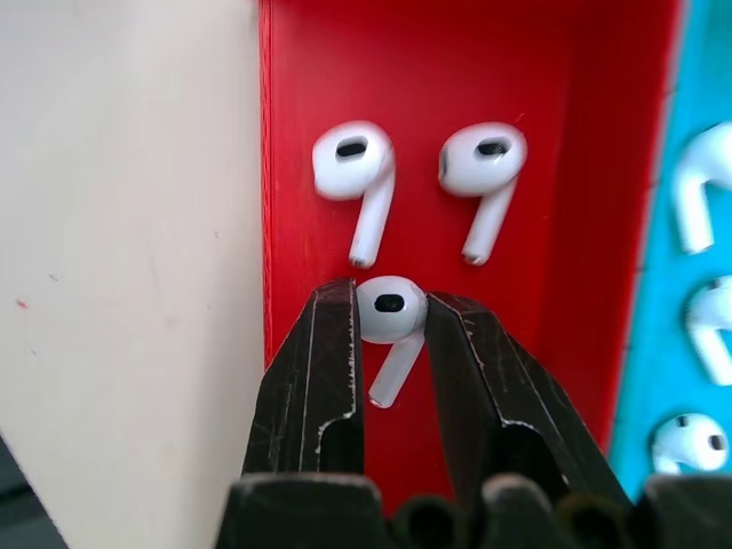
Give the depth of point (669, 412) relative to the camera. (in m) A rough figure will do.
The depth is 0.12 meters.
Range to point (187, 229) (m)? A rough figure will do.
0.10 meters, roughly.
Give an estimate of the distance between point (187, 229) and point (268, 392). (in m) A rough figure will do.
0.05 meters or so.
distance from camera to point (569, 213) (m)? A rough figure will do.
It's 0.10 meters away.
What is the direct line distance between point (669, 412) and point (669, 29) (m)? A rough figure will do.
It's about 0.09 meters.
Work out which of point (357, 41) and point (268, 392) is closer to the camera.
Going with point (268, 392).
Q: distance between point (357, 41) and point (569, 213) (m)? A rough figure will do.
roughly 0.06 meters
